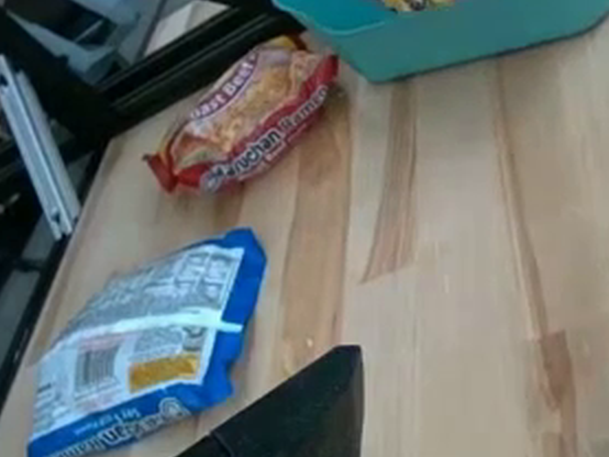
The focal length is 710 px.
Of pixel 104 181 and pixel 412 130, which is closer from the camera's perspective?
pixel 412 130

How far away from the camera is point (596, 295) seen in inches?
10.42

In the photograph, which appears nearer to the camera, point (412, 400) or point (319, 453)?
point (319, 453)

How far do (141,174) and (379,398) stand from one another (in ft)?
1.15

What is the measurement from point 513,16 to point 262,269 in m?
0.19

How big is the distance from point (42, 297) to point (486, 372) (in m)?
0.39

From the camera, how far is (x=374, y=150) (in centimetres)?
41.9

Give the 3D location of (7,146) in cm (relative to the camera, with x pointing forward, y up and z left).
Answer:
(73.7, 7.5, 26.8)

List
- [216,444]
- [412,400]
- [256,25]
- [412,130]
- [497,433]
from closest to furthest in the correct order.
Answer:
[216,444]
[497,433]
[412,400]
[412,130]
[256,25]

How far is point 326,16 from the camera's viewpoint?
0.44 meters

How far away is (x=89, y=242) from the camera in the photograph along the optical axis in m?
0.58

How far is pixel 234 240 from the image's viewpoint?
1.408ft

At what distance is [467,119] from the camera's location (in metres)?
0.38

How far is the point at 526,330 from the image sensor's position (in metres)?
0.28

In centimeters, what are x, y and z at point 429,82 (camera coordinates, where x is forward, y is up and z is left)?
(42.6, 8.7, -7.6)

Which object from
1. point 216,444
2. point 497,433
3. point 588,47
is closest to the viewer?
point 216,444

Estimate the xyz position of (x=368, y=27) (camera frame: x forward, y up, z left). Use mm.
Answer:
(409, 113, -37)

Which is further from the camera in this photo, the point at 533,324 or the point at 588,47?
the point at 588,47

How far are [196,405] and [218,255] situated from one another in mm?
94

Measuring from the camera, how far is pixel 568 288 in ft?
0.90

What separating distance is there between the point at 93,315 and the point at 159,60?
0.29m

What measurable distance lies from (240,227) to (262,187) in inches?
1.20

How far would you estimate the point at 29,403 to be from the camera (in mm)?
489
